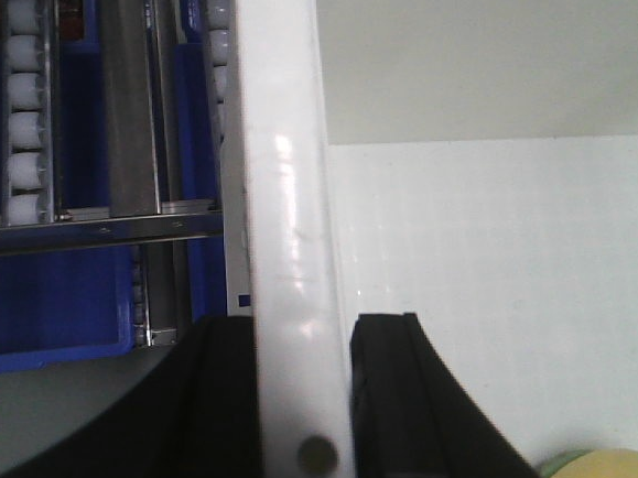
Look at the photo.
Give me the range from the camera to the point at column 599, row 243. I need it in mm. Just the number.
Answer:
352
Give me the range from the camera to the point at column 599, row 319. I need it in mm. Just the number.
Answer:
345
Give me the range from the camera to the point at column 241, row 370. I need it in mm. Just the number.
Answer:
93
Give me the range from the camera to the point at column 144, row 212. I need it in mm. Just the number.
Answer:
438
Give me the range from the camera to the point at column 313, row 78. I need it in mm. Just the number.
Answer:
104
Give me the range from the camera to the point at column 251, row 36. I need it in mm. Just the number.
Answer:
106
